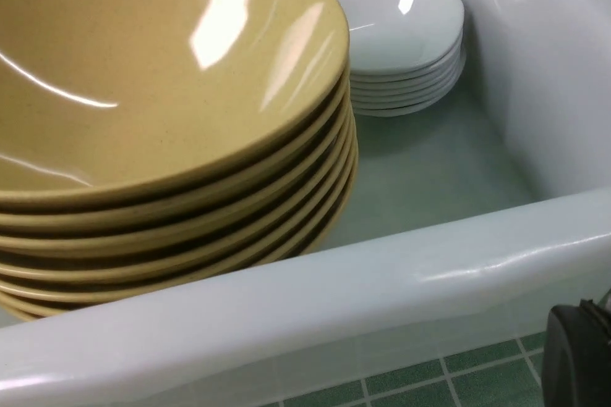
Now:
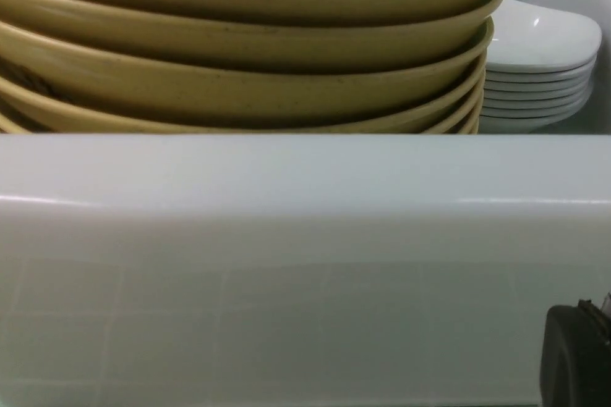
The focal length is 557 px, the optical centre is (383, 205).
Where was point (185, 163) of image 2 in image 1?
[134, 326]
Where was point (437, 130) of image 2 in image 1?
[315, 199]
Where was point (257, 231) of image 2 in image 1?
[192, 363]
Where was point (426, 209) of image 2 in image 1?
[296, 323]
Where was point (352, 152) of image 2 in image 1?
[242, 289]
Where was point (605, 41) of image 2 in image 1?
[468, 11]
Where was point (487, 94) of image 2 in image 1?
[371, 93]
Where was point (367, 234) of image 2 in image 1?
[263, 347]
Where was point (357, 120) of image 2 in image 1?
[250, 221]
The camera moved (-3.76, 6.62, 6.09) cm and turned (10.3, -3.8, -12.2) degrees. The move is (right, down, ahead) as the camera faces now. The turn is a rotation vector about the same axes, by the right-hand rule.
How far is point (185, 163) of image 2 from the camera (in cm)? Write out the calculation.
In image 1: (134, 326)
Lens distortion: small
With the camera's turn undone = (134, 326) rotated by (-10.3, 3.8, 12.2) degrees = (136, 376)
Shift in y = 376 - 163 = 213 px
Pixels from centre = 376 - 205 = 171 px
Depth = (focal length * move down - pixels from centre * move ahead) / shift = (557 * 6.62 - 171 * 6.09) / 213 = (3687.34 - 1041.39) / 213 = 2645.95 / 213 = 12.4 cm
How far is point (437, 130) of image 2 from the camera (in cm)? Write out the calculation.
In image 1: (315, 199)
Lens distortion: small
With the camera's turn undone = (315, 199) rotated by (-10.3, 3.8, 12.2) degrees = (344, 289)
Shift in y = 289 - 130 = 159 px
Pixels from centre = 289 - 205 = 84 px
Depth = (focal length * move down - pixels from centre * move ahead) / shift = (557 * 6.62 - 84 * 6.09) / 159 = (3687.34 - 511.56) / 159 = 3175.78 / 159 = 20.0 cm
